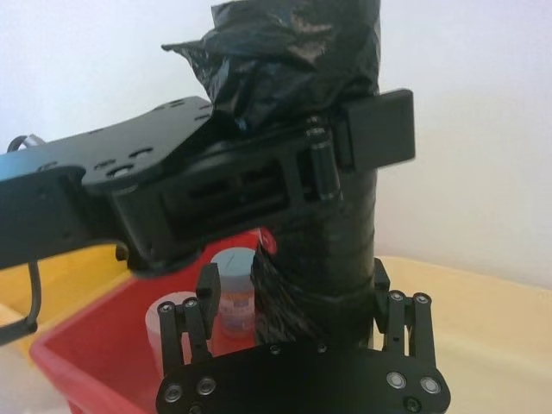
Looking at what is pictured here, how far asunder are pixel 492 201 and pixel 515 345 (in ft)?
0.445

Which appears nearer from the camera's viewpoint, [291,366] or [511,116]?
[291,366]

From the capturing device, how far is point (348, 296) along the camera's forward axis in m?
0.116

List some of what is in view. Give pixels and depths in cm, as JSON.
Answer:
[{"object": "red bin", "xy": [78, 353], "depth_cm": 27.7}, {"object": "cream tub", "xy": [484, 310], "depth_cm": 31.6}]

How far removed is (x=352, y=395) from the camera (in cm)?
8.6

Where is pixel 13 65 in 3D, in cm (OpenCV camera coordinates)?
(-46.3, -24.7, 58.8)

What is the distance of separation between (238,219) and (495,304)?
0.325 metres

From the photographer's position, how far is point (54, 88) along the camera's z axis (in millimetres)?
559

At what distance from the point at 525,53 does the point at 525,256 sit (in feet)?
0.593

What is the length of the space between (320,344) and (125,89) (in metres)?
0.492

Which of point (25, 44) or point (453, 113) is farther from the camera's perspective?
point (25, 44)

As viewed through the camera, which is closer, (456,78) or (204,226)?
(204,226)

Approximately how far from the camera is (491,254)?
0.331m

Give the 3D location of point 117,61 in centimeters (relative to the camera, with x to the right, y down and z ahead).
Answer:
(-22.2, -20.2, 46.7)

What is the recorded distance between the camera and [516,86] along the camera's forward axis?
27.1 centimetres

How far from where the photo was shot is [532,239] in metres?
0.309

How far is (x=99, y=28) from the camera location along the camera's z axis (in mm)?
455

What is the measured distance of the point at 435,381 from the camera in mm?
90
